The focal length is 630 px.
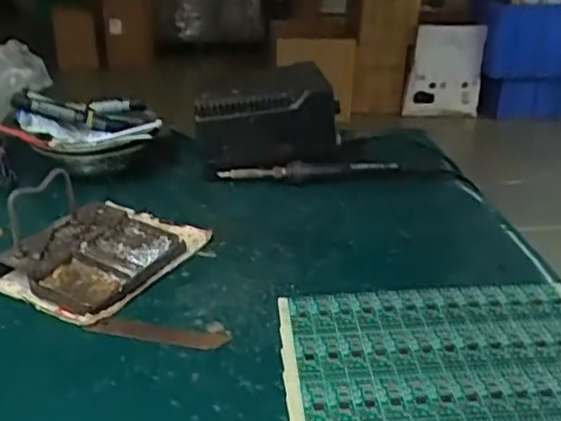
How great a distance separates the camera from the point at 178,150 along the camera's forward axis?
690 millimetres

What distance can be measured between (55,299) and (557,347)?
1.075 ft

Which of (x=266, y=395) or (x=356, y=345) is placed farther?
(x=266, y=395)

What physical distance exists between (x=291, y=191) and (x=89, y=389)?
0.312 m

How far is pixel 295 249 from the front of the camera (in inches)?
20.71

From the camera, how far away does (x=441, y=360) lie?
1.049 feet

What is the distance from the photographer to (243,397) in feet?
1.233

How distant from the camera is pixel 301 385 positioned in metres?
0.306

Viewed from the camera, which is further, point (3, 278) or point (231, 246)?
point (231, 246)

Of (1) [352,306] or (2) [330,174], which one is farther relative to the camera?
(2) [330,174]

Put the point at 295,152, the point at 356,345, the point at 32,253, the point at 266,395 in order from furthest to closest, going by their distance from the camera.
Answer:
the point at 295,152
the point at 32,253
the point at 266,395
the point at 356,345

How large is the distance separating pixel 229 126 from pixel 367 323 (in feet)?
1.155

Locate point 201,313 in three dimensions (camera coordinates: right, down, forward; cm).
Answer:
(-5.6, 7.3, 45.0)

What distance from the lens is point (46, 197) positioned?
24.60 inches

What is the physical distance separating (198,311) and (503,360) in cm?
21.7

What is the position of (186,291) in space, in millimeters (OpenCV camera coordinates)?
(-72, 61, 477)

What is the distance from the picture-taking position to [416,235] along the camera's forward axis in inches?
22.62

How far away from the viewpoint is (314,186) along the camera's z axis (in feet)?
2.095

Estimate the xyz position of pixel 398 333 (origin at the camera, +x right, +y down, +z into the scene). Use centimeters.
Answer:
(6.3, 6.6, 33.7)

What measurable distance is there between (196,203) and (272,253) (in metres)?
0.120

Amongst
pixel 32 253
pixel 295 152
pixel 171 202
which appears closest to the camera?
pixel 32 253

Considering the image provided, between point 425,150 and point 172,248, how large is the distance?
0.311 meters

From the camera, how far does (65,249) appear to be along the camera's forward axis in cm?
48.9
